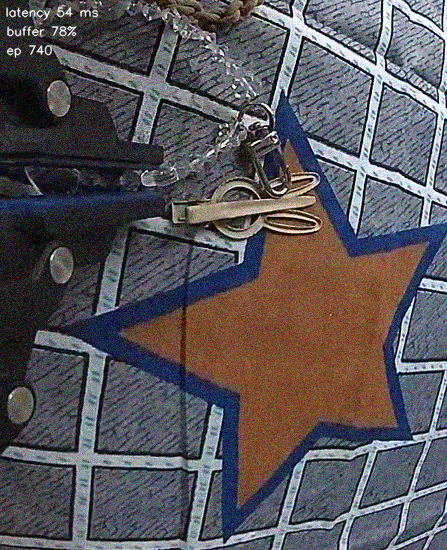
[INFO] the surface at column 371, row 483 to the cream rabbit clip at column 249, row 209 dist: 150 mm
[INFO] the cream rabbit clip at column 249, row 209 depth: 144 mm
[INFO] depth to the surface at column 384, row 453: 199 mm
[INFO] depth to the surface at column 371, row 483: 199 mm
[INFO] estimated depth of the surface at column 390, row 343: 188 mm
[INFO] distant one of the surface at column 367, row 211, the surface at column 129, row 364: the surface at column 367, row 211
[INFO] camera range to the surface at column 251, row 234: 149 mm
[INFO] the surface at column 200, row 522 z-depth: 158 mm
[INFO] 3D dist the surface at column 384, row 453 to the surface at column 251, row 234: 131 mm
